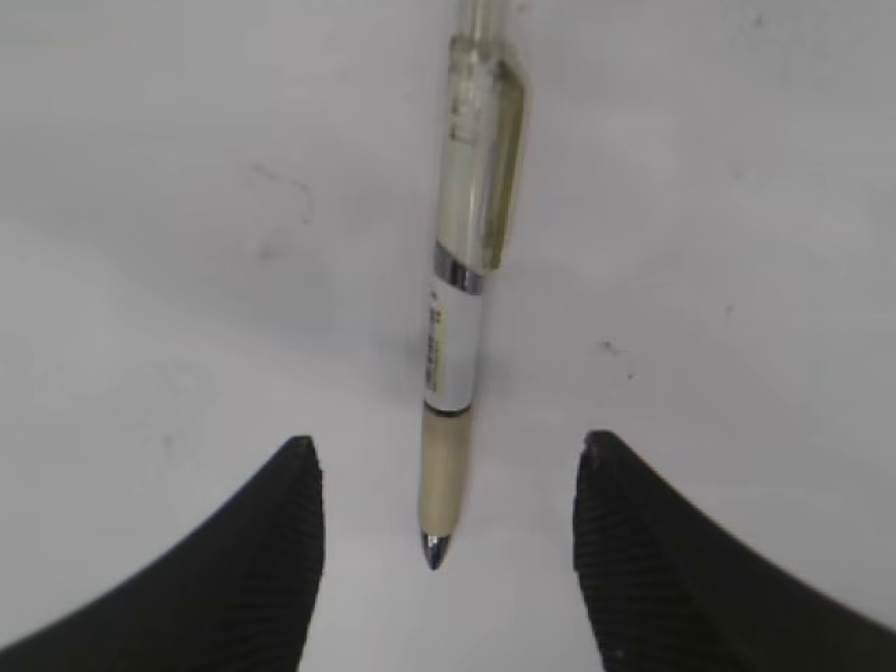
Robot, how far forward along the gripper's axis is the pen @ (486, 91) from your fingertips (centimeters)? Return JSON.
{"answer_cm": 4.2}
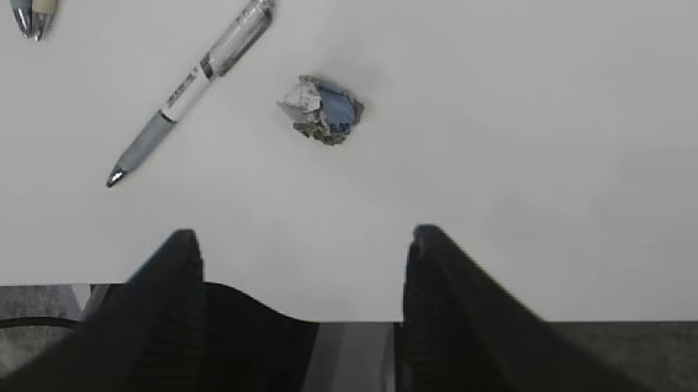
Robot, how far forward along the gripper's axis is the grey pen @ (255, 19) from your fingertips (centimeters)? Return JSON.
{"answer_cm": 20.5}
